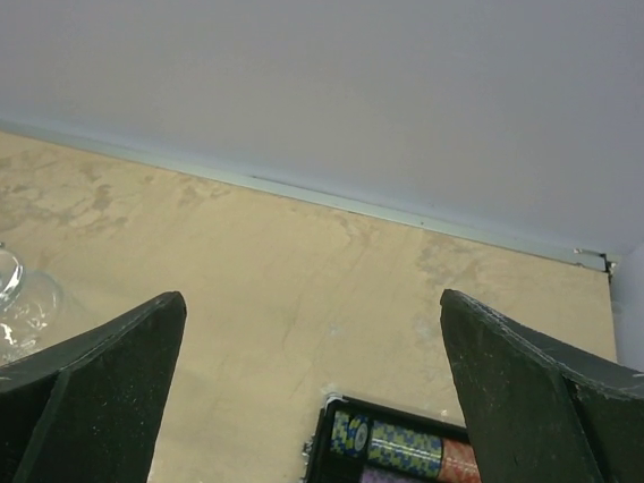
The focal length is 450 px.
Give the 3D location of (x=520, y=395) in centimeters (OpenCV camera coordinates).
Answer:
(3.9, 3.0, 8.7)

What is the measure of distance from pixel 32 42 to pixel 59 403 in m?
0.67

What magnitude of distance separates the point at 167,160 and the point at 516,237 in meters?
0.52

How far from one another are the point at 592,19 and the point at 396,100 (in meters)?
0.20

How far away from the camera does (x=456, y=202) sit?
0.62 m

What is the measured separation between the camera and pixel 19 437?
7.0cm

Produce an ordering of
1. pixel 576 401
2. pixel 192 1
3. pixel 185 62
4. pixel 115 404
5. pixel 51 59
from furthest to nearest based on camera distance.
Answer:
pixel 51 59 → pixel 185 62 → pixel 192 1 → pixel 115 404 → pixel 576 401

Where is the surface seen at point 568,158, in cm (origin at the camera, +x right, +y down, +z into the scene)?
(28.6, -9.7, 51.8)

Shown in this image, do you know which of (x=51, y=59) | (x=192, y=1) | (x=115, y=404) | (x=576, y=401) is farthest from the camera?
(x=51, y=59)

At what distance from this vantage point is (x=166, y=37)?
52.5 cm

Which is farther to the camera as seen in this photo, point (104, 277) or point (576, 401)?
point (104, 277)

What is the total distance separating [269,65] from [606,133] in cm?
38.0

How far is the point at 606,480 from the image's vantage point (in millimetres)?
63

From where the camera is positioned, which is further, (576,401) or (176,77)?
(176,77)

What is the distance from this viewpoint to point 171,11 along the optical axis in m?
0.50

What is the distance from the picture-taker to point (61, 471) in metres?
0.08

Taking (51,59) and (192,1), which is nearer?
(192,1)

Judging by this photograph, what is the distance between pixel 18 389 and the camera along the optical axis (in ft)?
0.23

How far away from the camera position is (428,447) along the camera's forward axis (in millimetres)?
424

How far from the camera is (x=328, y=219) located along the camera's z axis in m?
0.63

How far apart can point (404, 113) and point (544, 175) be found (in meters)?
0.19

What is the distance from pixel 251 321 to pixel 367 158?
26.2cm

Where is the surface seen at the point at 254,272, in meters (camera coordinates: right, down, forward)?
(-0.087, 0.040, 0.574)
